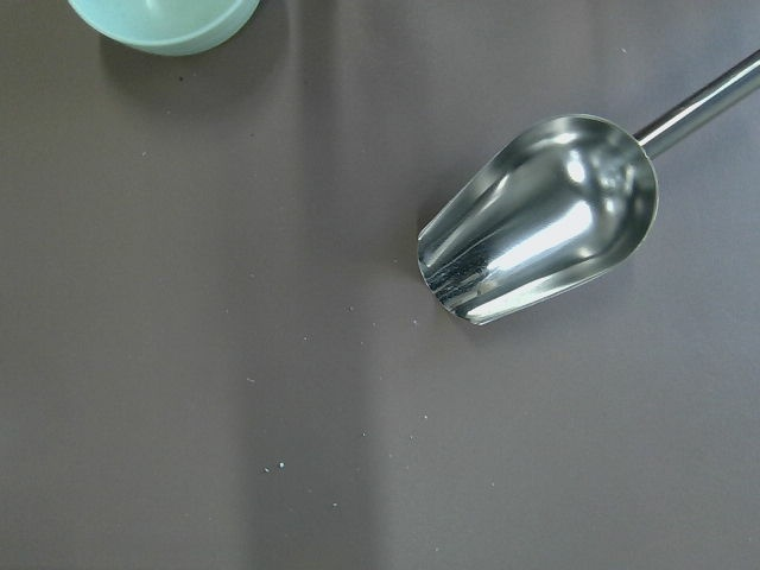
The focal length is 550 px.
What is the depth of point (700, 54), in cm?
35.6
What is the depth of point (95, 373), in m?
0.38
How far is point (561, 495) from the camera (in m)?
0.36
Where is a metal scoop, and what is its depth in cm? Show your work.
Location: (540, 221)
Edge pixels: (568, 115), (631, 252)
Size in pixels = √((631 - 568)² + (252 - 115)²) = 151 px
True size ≈ 9.0 cm
Depth = focal length · true size / size in pixels = 550 · 9.0 / 151 = 32.8 cm
